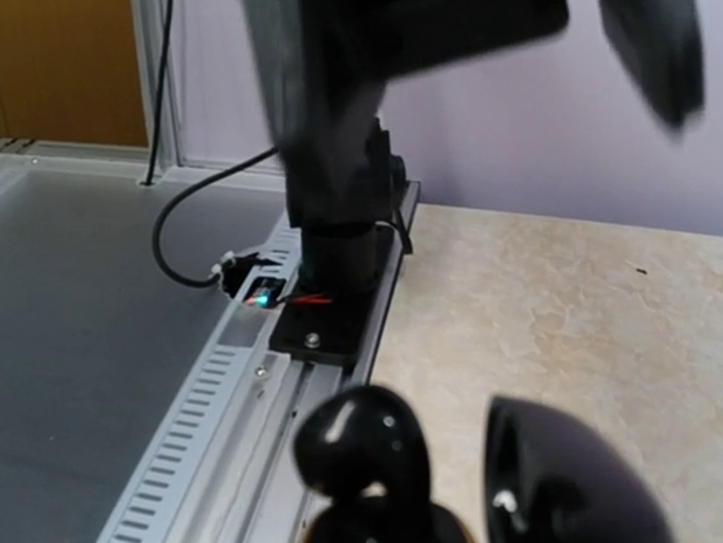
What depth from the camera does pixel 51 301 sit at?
0.583 metres

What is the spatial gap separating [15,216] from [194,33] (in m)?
0.277

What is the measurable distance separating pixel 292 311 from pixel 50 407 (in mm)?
199

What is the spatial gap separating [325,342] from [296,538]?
167mm

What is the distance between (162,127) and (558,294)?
0.470 metres

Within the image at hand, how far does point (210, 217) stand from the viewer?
710mm

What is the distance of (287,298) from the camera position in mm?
575

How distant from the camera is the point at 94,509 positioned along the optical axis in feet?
1.331

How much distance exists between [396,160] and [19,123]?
3.006ft

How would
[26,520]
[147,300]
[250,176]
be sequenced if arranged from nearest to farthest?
1. [26,520]
2. [147,300]
3. [250,176]

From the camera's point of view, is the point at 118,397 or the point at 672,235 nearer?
the point at 118,397

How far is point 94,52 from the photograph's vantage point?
1.049 m

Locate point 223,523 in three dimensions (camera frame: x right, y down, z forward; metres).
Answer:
(-0.082, 0.150, 0.401)

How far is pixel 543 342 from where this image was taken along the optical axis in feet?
1.792

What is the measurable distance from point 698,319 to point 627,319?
0.219 ft

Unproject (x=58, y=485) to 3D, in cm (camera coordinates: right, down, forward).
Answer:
(-19.4, 13.7, 41.9)

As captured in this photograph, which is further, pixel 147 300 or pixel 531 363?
pixel 147 300

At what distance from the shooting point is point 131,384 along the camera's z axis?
500mm

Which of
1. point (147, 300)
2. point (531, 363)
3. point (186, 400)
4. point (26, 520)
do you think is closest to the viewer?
point (26, 520)

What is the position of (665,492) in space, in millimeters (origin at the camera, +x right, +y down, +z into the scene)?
(195, 143, 418)

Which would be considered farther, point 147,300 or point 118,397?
point 147,300

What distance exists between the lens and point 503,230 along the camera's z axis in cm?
69.6

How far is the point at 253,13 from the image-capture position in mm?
109
